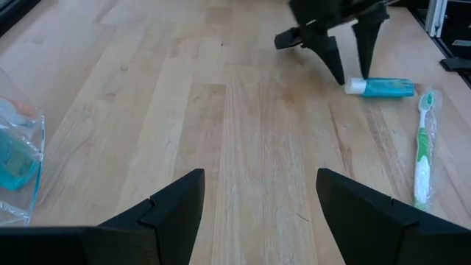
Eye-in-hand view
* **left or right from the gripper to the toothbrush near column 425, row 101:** Right.
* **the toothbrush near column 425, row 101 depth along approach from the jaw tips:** 22 centimetres.
